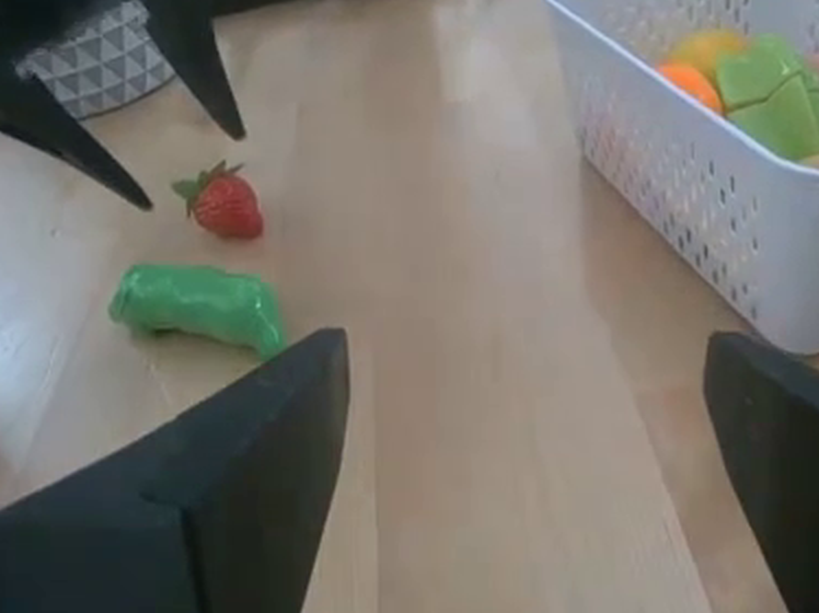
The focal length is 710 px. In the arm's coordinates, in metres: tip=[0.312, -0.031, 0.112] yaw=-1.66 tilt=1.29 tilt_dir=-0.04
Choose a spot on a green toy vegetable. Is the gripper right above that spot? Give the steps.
Green toy vegetable: at (200, 301)
Going straight down, the gripper lands: below the image
Offset right in the image ≈ -0.142 m
Offset up in the image ≈ 0.147 m
Image right, in the arm's axes = (cos(yaw), sin(yaw)) = (cos(-1.66), sin(-1.66)) = (-0.089, -0.996)
Image up, in the arm's axes = (-sin(yaw), cos(yaw)) = (0.996, -0.089)
Move = offset right · image right + offset up · image up = -0.142 · (-0.089, -0.996) + 0.147 · (0.996, -0.089) = (0.159, 0.128) m
Goal = tip + move = (0.312, -0.031) + (0.159, 0.128) = (0.471, 0.097) m
Distance to move = √(0.159² + 0.128²) = 0.204 m
Lined up (within 0.02 m)? 0.204 ≥ 0.02, so no
